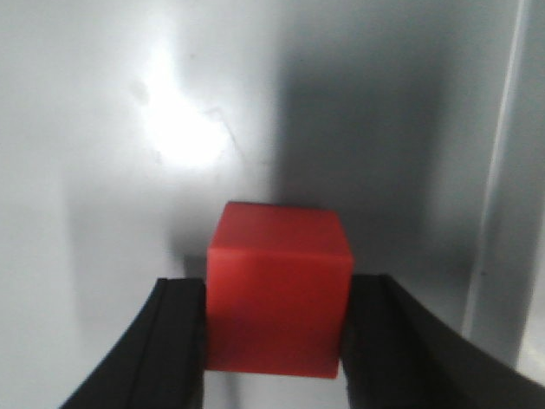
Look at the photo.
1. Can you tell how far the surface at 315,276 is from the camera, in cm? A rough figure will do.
about 10 cm
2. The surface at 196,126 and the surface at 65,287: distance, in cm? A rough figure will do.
about 7 cm
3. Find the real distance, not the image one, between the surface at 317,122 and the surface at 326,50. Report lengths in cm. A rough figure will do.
about 2 cm
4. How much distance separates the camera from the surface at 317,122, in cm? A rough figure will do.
about 13 cm
